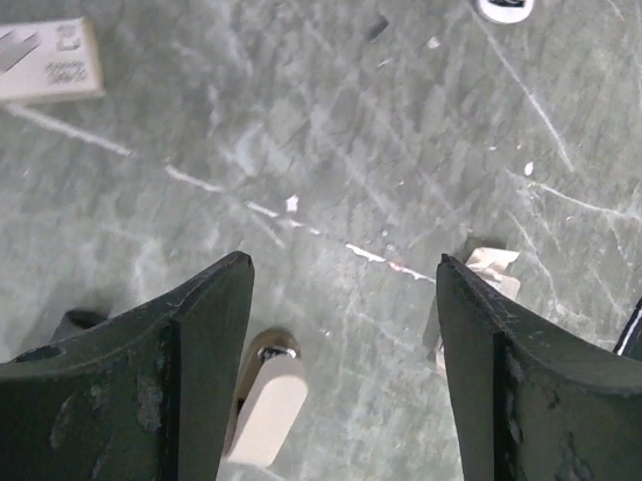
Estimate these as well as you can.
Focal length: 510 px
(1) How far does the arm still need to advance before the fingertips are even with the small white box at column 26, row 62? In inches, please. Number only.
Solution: 3.2
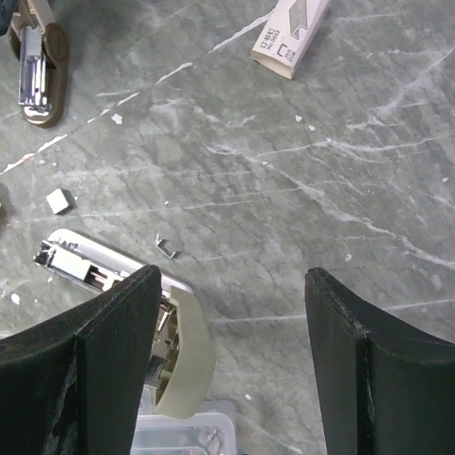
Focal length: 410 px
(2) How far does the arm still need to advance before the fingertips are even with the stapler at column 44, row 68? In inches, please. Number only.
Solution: 6.8
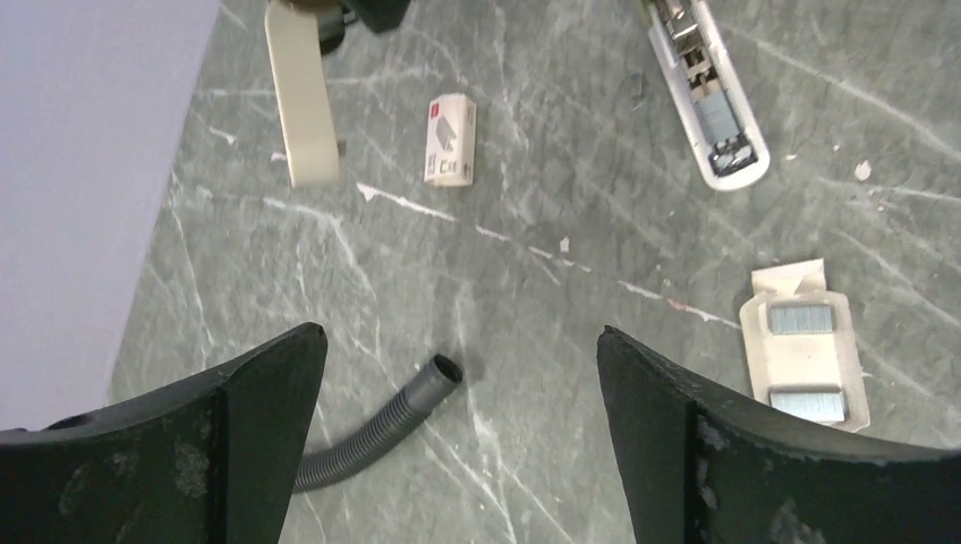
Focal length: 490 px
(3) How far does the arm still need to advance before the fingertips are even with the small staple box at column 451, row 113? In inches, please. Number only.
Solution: 7.6
